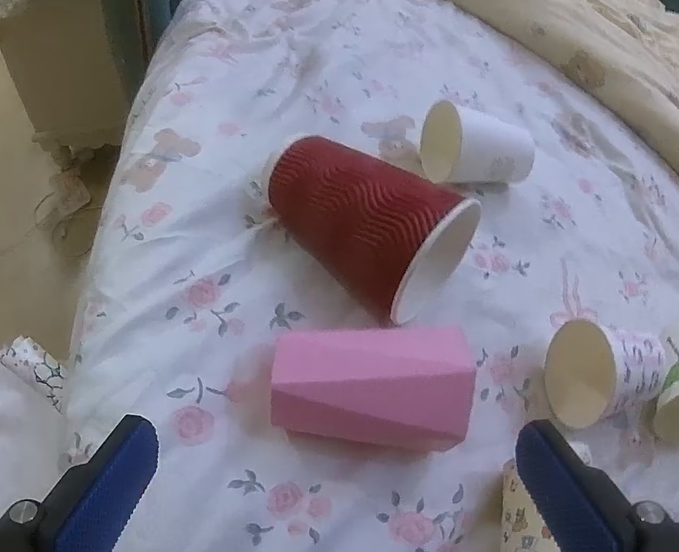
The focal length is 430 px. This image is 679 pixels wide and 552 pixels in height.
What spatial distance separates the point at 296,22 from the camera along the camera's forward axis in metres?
0.442

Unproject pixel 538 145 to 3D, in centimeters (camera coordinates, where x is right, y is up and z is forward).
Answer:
(21.2, 14.2, 40.6)

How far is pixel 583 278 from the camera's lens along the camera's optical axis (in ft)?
1.045

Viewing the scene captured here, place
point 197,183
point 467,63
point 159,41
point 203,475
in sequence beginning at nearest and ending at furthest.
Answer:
point 203,475 → point 197,183 → point 159,41 → point 467,63

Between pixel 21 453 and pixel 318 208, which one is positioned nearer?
pixel 318 208

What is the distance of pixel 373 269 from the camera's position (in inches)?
8.98

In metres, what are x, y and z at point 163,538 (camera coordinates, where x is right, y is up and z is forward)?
(-0.085, -0.124, 0.161)

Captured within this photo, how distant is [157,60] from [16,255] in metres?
0.698

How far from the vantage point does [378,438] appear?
198 mm

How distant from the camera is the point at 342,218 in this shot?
23.9 cm

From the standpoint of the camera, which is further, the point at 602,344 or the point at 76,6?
the point at 76,6

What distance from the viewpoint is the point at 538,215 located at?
34.6 centimetres

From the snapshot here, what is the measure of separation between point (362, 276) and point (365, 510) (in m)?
0.129

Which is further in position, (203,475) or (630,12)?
(630,12)

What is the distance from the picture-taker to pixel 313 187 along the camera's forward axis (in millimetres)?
251

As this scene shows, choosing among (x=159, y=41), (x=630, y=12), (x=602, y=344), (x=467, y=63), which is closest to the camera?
(x=602, y=344)

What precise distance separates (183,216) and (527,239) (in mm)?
267

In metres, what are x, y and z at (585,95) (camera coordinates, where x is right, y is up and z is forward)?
(0.337, 0.253, 0.476)

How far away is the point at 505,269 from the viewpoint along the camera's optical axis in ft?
1.013

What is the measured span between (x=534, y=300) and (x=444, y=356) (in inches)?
5.68

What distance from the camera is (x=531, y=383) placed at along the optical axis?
264 mm

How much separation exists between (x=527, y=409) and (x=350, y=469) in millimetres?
128

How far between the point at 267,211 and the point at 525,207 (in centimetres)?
22.2
